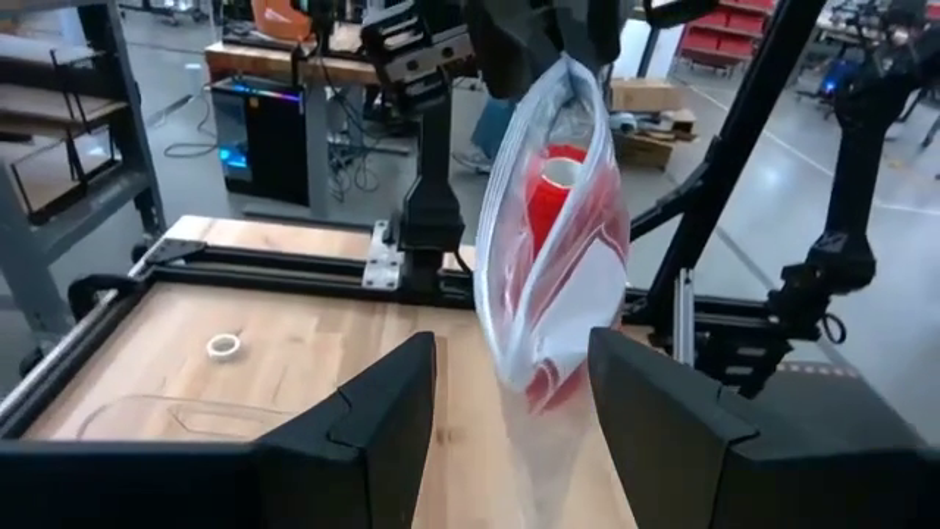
What lateral correction lines the TCP up with the plastic bag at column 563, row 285? Answer in cm. Answer: 1.6 to the right
distance from camera to the plastic bag? Answer in cm. Just the number. Answer: 14.1
In the wrist image, what vertical offset does the plastic bag have from the end effector's pointing axis? Answer in cm. Answer: 0.3 up
